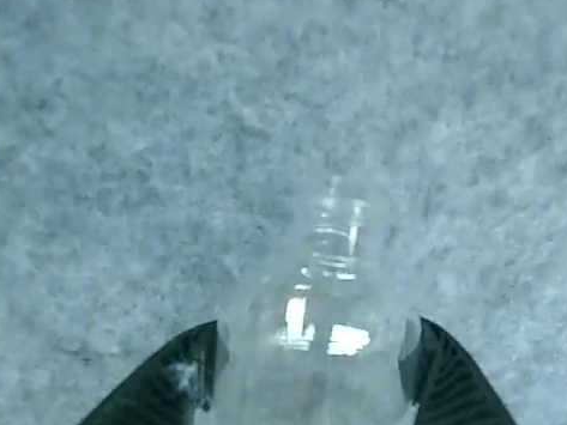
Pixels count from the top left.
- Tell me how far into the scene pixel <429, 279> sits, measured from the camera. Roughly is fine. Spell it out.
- Thirteen centimetres.
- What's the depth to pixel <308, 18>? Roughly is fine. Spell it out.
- Twelve centimetres.
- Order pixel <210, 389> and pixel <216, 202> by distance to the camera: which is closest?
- Pixel <210, 389>.
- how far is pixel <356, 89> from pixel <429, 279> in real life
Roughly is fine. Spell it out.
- Five centimetres.
